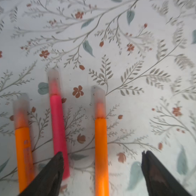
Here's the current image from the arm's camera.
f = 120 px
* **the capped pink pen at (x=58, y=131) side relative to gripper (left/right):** left
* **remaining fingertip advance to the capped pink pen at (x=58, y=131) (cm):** 4.9
